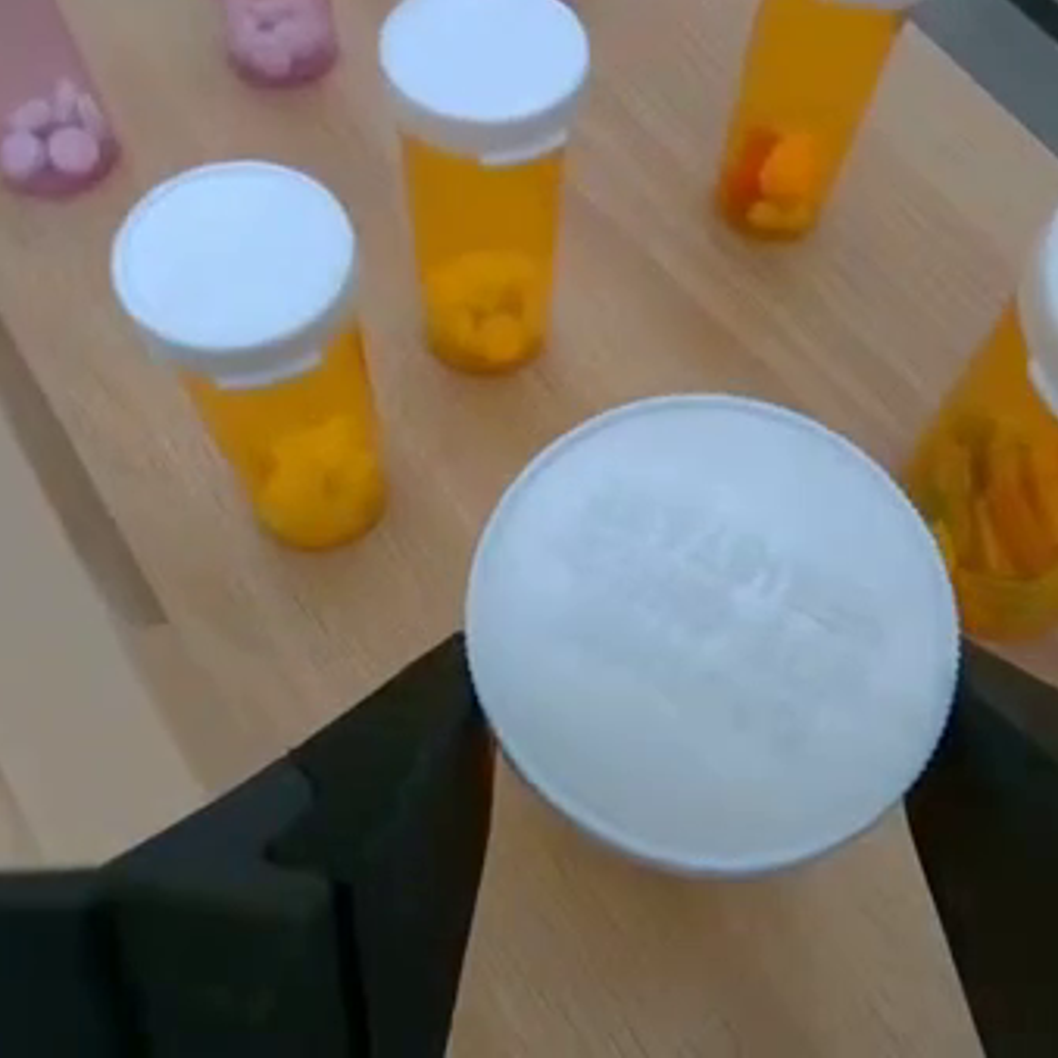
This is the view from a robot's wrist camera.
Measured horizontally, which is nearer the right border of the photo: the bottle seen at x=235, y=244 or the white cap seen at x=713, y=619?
the white cap
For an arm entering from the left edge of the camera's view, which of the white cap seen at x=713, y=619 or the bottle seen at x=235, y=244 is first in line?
the bottle
